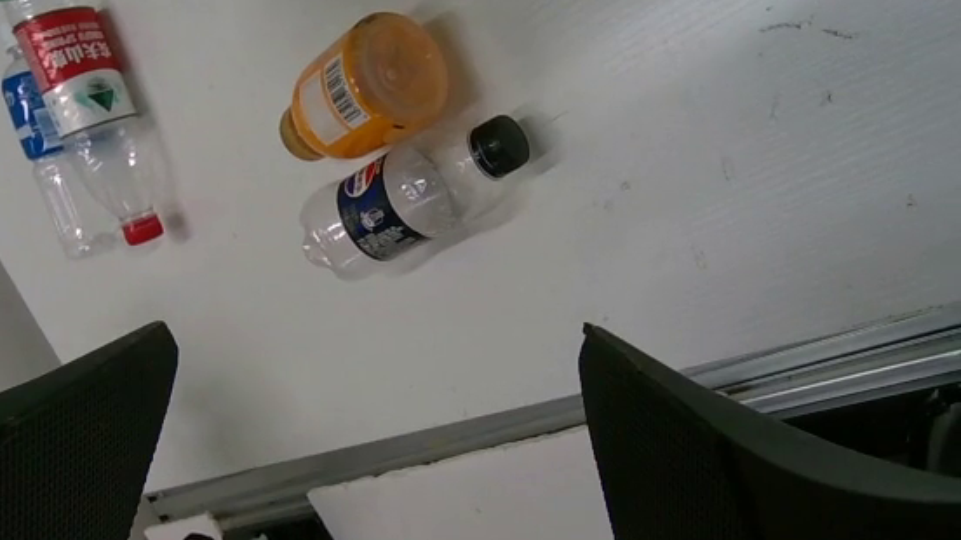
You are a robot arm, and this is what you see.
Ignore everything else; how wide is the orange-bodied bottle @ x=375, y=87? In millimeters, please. It measures about 59 mm.
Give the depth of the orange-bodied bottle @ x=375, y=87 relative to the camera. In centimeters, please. That's 34 cm.
